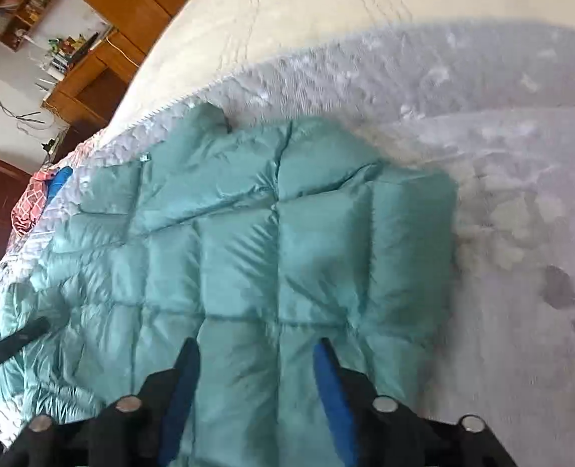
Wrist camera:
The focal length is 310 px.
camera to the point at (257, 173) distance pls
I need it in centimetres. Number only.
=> 20.4
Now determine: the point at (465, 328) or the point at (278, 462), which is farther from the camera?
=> point at (465, 328)
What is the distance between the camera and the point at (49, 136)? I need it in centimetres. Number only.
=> 212.0
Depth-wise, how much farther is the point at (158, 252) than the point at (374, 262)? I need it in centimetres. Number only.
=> 6.0
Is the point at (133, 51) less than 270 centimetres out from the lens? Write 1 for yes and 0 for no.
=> 1
